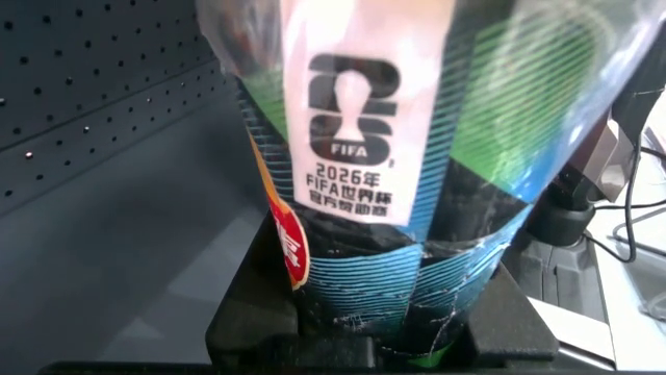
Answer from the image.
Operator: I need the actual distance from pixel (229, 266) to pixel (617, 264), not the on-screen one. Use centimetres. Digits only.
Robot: 53.7
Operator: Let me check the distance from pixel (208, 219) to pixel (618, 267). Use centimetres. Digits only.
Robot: 55.5
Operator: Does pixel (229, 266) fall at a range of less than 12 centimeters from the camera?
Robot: No.
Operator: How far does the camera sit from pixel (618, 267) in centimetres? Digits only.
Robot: 47.8
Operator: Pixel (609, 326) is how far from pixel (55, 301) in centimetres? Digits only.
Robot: 56.3
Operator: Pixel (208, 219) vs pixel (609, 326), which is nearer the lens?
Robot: pixel (208, 219)
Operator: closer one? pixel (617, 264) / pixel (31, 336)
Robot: pixel (31, 336)
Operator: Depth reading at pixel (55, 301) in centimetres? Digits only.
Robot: 22.5
